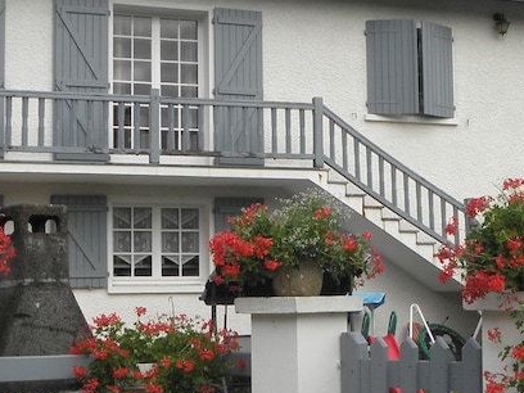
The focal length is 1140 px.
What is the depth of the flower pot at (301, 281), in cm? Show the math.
Edge pixels: (272, 278), (323, 278)
True size ≈ 22.3 cm
Size in the image = 323 − 272 = 51 px
Depth = focal length × true size ÷ size in the image = 1140 × 22.3 ÷ 51 = 498.5 cm
